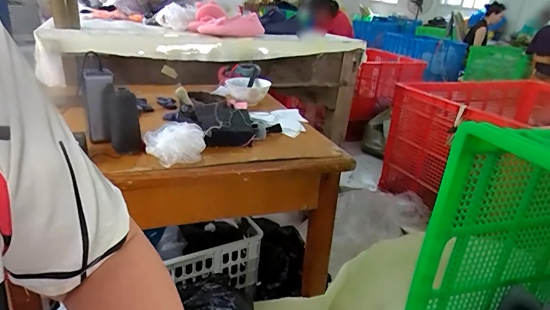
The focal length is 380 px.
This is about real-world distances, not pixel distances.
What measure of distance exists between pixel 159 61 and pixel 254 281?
737mm

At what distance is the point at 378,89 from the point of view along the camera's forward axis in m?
2.569

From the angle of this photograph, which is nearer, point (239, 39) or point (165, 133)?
point (165, 133)

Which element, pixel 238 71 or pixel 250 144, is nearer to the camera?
pixel 250 144

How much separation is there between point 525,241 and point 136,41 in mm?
1159

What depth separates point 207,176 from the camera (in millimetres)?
662

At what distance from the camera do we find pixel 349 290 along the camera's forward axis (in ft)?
3.653

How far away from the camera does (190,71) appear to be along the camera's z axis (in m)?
1.213

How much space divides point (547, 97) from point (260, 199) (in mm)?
2146

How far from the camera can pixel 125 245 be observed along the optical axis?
13.17 inches

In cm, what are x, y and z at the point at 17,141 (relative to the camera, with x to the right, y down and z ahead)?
(-15.3, -0.8, 22.4)

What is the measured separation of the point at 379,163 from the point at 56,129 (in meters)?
2.081

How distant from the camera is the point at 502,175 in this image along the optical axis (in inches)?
19.26

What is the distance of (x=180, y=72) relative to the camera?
1.214 metres

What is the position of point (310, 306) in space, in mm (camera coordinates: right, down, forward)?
(82, 349, 870)

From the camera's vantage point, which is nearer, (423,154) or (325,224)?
(325,224)

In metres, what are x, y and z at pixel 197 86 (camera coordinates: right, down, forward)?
(-0.241, -0.212, 1.175)

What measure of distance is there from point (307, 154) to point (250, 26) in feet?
2.569

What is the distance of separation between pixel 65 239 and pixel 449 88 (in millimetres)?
1718

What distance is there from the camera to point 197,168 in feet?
2.116

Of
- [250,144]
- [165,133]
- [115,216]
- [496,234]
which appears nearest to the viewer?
[115,216]

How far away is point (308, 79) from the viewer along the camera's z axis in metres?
1.507

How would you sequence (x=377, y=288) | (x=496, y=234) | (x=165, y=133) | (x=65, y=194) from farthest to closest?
(x=377, y=288) → (x=496, y=234) → (x=165, y=133) → (x=65, y=194)
